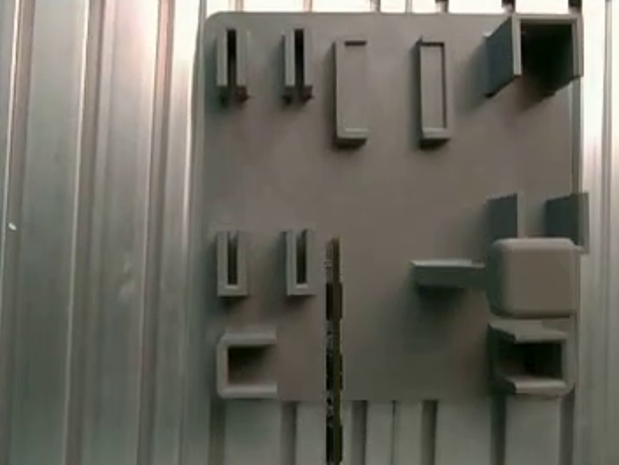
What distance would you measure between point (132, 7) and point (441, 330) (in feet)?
0.824

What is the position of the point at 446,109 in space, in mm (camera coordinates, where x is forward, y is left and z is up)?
(381, -74, 67)

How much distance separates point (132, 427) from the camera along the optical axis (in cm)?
38.0

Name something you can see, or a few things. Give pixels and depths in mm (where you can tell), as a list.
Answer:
- holder plate [395,179]: 390 mm
- ram [334,339]

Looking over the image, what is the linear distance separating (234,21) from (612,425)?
12.13 inches

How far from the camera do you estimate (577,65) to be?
0.363 m

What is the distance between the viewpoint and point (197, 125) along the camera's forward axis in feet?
1.275

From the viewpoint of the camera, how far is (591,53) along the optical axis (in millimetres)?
408

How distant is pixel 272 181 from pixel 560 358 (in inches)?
6.98

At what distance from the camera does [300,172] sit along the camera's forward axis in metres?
0.387

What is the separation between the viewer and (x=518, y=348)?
1.222 feet

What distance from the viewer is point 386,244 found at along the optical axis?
15.27 inches

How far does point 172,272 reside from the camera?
0.384 m

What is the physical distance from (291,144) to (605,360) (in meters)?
0.217

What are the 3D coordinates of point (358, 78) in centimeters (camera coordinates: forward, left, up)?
(38.3, -2.7, 8.4)
